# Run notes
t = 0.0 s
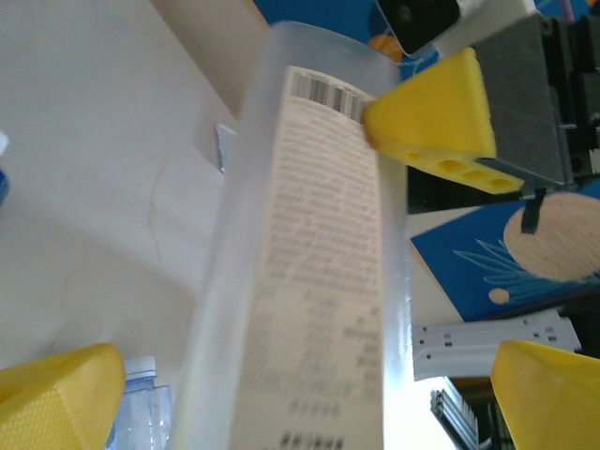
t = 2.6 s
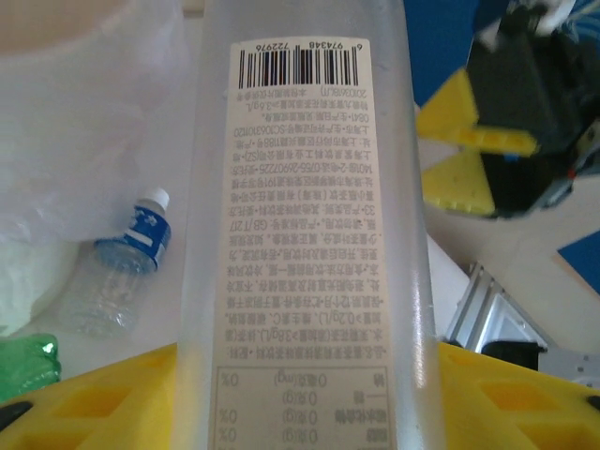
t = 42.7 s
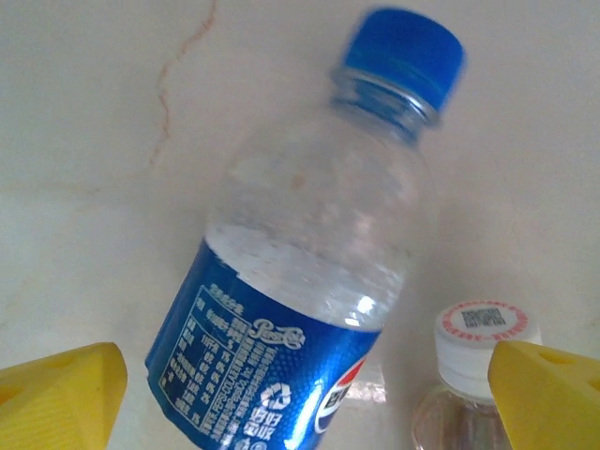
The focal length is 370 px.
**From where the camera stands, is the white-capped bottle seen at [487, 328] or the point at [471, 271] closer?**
white-capped bottle seen at [487, 328]

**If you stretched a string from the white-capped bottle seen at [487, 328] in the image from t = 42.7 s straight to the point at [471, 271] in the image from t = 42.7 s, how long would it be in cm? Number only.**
3.1

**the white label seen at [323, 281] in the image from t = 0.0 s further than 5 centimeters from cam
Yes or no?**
yes

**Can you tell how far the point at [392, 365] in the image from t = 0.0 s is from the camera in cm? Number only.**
9.1

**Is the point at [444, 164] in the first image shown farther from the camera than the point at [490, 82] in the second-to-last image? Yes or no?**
no

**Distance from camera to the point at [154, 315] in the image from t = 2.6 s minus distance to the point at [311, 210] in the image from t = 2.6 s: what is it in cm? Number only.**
30.6

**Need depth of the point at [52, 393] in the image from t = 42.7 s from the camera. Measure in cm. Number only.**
6.9

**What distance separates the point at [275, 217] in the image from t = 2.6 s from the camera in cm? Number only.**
7.3

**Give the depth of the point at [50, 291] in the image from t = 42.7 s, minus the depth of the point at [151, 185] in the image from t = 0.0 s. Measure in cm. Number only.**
-32.6

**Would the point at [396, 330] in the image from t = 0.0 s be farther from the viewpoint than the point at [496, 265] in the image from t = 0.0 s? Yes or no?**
no

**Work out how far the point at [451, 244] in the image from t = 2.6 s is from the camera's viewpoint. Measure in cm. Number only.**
73.6

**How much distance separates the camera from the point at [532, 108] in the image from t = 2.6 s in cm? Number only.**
17.8

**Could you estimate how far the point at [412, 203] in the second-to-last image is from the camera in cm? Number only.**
7.9

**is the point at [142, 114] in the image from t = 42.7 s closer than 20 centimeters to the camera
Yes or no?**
yes

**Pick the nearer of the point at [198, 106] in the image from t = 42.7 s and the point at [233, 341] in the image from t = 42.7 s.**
point at [233, 341] in the image from t = 42.7 s

